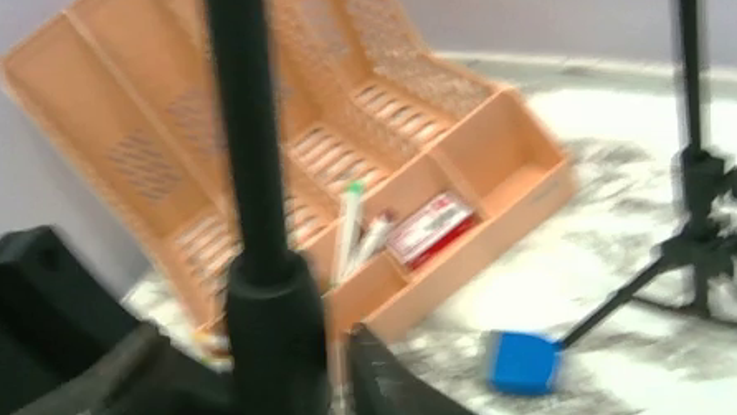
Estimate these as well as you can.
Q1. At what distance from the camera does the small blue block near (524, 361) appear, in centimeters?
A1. 45.1 cm

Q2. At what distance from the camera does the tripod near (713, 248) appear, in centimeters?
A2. 36.3 cm

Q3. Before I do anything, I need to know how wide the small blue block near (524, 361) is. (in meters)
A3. 0.047 m

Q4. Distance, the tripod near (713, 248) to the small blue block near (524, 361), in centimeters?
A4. 14.0 cm

